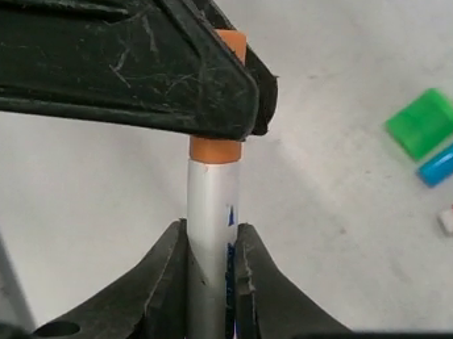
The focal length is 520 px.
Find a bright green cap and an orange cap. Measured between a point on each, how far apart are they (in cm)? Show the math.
Bright green cap: at (424, 122), depth: about 26.2 cm
Orange cap: at (217, 150), depth: about 12.5 cm
Gap in the image plane: about 10.3 cm
Depth gap = 26.2 - 12.5 = 13.7 cm
Distance = sqrt(gap in the image plane^2 + depth gap^2) = sqrt(10.3^2 + 13.7^2) = 17.1 cm
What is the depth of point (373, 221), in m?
0.271
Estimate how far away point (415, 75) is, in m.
0.282
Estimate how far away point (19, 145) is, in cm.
40.0
